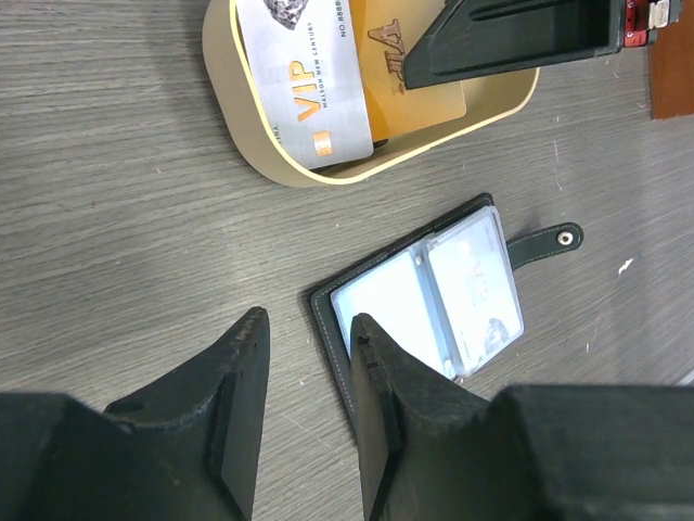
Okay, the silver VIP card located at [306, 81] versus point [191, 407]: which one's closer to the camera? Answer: point [191, 407]
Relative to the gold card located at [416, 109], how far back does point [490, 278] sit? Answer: 0.06 m
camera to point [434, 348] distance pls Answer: 0.29 m
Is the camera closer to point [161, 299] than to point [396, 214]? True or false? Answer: true
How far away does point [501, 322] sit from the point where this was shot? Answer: 0.31 m
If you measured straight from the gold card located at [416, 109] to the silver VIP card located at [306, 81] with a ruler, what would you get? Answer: 0.06 m
